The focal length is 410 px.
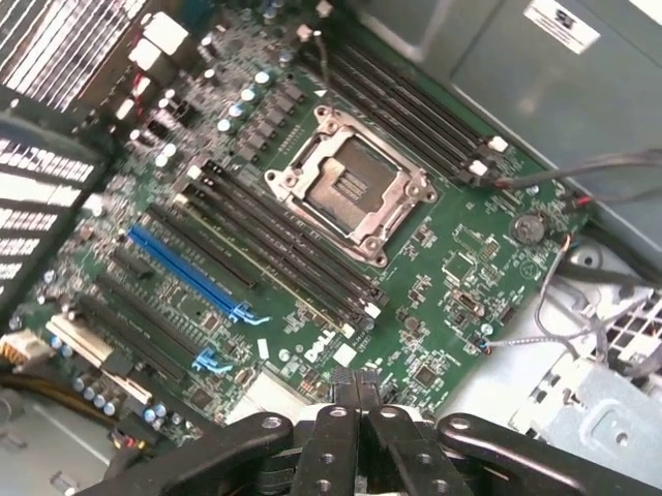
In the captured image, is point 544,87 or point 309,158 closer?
point 544,87

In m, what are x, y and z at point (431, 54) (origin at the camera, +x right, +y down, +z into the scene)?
(0.065, -0.127, 0.257)

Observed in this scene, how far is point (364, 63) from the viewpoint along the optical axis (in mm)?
276

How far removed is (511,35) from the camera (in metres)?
0.196

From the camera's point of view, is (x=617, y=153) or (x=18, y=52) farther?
(x=617, y=153)

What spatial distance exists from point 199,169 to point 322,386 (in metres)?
0.168

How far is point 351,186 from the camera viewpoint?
27.8 cm

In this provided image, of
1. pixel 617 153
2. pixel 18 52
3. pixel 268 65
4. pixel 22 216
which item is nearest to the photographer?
pixel 18 52

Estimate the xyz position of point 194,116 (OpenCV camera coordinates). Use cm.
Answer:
(-9.3, -9.5, 28.1)

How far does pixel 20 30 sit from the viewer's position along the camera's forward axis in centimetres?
19.0

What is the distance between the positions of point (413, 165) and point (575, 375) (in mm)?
157

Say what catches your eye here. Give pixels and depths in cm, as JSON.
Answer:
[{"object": "empty CPU socket", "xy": [353, 187], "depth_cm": 27.8}, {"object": "motherboard", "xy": [433, 259], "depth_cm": 28.0}]

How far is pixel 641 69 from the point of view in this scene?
0.537 ft

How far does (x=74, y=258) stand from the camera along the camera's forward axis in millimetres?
285

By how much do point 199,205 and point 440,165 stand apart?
165 mm

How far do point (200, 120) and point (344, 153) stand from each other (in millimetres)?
103

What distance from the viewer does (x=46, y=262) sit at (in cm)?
28.5

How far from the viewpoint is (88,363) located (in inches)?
11.04
